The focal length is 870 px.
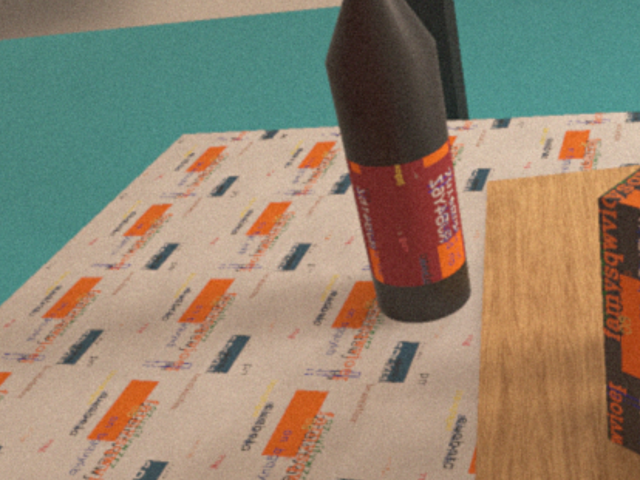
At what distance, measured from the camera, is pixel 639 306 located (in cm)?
50.8

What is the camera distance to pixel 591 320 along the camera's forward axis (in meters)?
0.710

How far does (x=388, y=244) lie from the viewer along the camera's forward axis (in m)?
0.729

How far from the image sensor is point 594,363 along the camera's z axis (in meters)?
0.662

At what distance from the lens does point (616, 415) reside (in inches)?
22.45

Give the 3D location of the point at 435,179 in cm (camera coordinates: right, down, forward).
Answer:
(9.4, -4.9, 70.2)

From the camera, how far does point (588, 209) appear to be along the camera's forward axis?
0.866 metres

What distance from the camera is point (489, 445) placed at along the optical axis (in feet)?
2.005

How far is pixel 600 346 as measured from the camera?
67.8 centimetres

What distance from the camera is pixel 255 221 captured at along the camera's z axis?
39.56 inches
